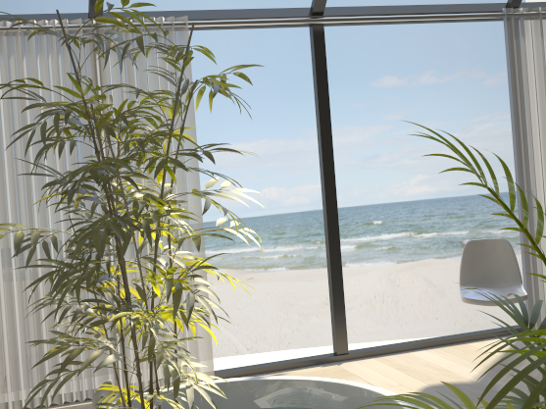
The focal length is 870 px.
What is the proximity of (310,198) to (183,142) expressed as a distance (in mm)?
11001

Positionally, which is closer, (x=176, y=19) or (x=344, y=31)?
(x=176, y=19)

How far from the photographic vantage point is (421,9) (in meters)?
5.45

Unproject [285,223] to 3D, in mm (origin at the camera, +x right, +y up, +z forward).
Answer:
(231, -332, 15831)

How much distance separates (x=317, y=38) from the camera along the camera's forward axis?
206 inches

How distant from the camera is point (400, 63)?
1582cm

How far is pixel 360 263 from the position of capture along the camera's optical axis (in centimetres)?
1601

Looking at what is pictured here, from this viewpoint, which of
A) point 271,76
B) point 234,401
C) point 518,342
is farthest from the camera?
point 271,76

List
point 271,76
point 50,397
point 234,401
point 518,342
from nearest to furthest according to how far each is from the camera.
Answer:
point 234,401 < point 50,397 < point 518,342 < point 271,76

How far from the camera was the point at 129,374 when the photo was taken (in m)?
4.83

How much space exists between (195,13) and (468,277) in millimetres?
2266

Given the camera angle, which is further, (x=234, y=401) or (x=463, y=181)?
(x=463, y=181)

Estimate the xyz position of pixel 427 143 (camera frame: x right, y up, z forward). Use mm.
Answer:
(2841, 1120, 15929)

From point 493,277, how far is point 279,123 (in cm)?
1067

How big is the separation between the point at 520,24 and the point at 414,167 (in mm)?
10463

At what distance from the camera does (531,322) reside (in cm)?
181

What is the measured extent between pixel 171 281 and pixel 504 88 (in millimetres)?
14551

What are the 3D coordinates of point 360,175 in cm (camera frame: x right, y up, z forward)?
(160, 54, 1591)

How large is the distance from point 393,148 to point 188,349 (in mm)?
11433

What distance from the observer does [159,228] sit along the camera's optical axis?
7.52 ft

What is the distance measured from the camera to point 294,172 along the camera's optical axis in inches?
622

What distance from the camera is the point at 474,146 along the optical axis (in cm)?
1593
